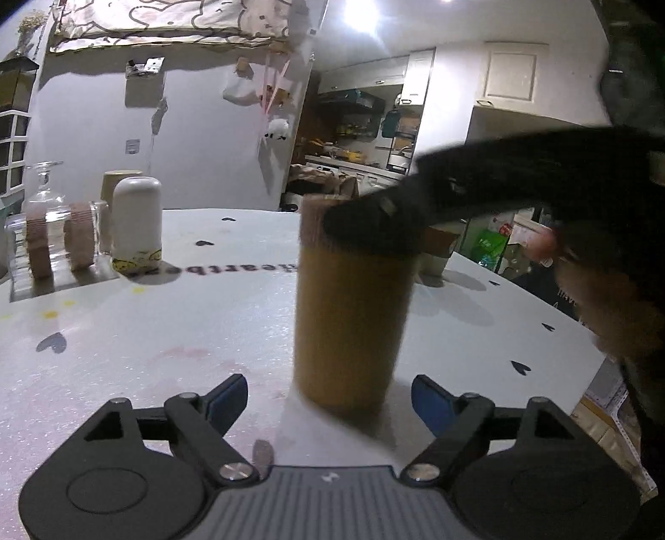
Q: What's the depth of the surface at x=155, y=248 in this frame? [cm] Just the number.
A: 32.0
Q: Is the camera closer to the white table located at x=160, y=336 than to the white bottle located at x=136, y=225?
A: Yep.
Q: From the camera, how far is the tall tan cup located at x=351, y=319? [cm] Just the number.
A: 16.3
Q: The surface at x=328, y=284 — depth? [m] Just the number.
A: 0.161
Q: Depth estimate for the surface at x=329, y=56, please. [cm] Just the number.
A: 261.1
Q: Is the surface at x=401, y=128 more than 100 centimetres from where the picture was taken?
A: Yep.
